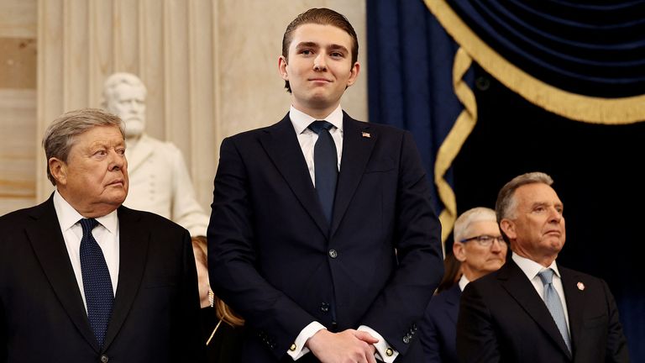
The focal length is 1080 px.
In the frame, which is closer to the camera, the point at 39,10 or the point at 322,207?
the point at 322,207

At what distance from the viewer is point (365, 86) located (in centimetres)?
686

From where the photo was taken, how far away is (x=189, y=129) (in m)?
6.53

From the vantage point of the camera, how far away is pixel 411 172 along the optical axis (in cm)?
330

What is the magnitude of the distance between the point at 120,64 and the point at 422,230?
3.74 meters

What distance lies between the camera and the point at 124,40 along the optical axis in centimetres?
656

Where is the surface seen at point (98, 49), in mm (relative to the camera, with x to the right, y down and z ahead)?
(-1348, -791, 6523)

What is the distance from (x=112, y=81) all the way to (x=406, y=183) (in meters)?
2.87

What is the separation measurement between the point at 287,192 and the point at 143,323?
1.90 ft

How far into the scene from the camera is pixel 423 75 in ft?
22.0

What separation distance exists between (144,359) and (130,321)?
118mm

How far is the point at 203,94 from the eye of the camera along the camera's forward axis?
659 centimetres

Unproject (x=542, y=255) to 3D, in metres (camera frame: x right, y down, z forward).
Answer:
(0.87, 0.29, 4.29)

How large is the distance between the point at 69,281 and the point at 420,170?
1.10m

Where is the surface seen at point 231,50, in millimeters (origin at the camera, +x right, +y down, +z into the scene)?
(-568, -814, 6754)

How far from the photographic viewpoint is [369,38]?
22.2ft

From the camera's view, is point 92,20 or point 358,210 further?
point 92,20

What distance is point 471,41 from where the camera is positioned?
21.9ft

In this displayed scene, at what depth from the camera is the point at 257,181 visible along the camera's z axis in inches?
128

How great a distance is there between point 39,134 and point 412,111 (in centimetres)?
226

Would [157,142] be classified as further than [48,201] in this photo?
Yes
